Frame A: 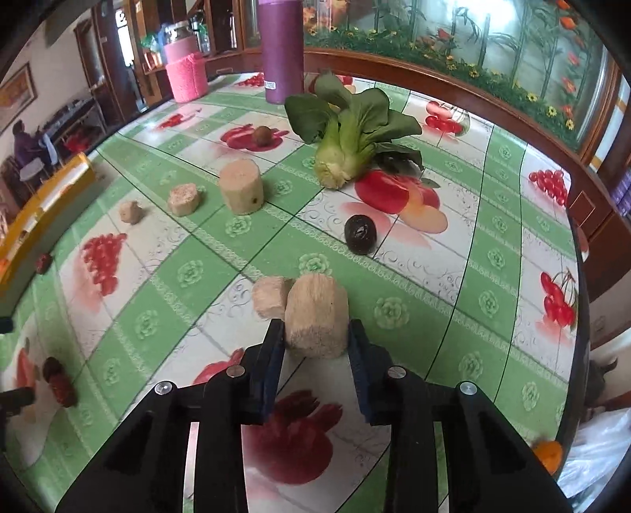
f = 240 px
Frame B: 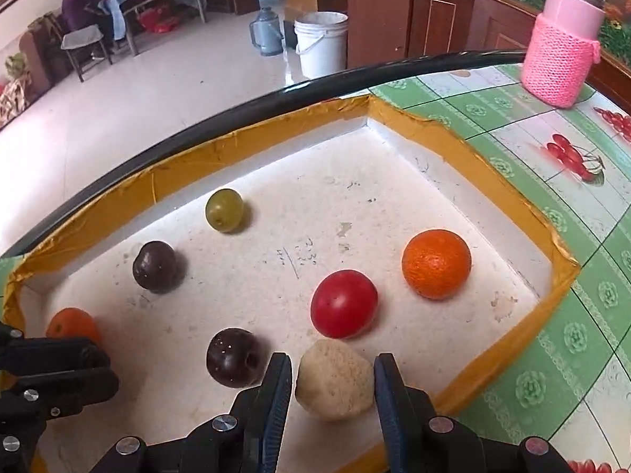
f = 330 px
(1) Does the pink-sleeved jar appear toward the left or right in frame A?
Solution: Left
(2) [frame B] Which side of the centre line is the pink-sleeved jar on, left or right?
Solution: Right
